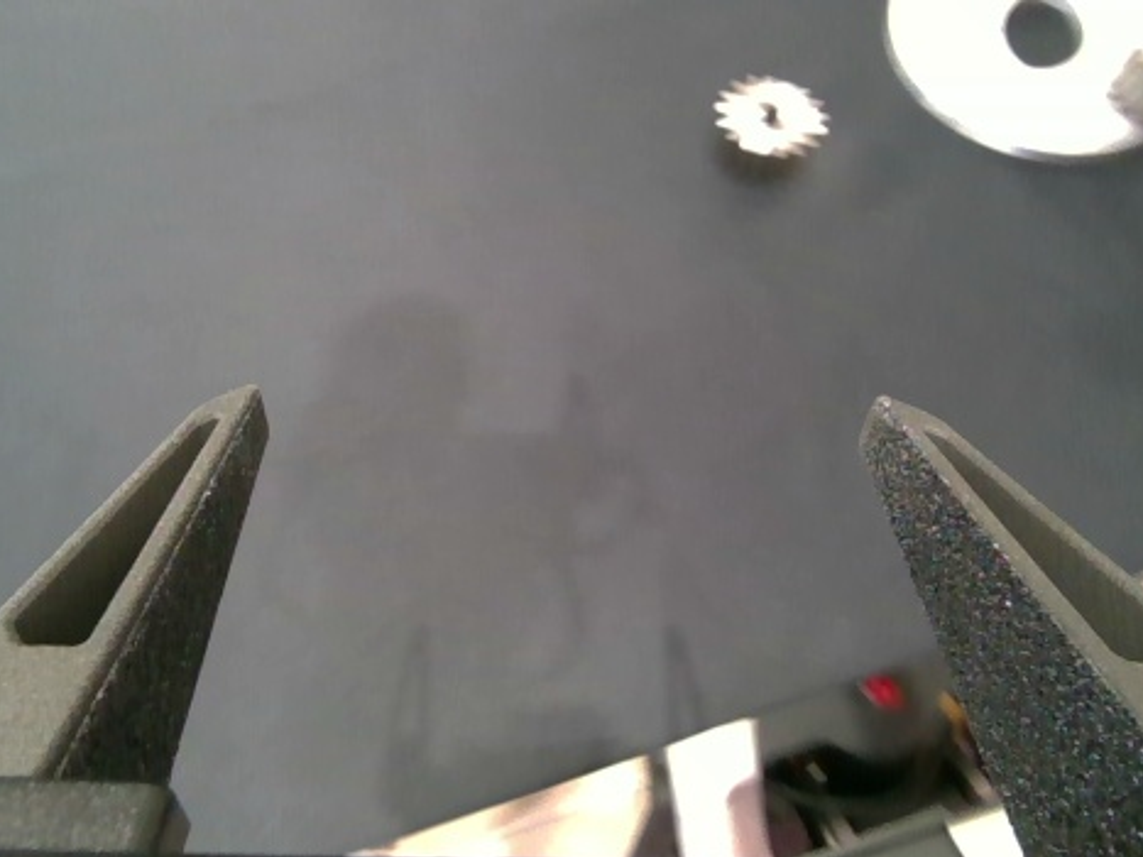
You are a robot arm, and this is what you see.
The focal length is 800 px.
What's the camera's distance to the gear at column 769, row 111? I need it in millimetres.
377 mm.

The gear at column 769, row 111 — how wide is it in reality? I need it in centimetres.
5.0 cm.

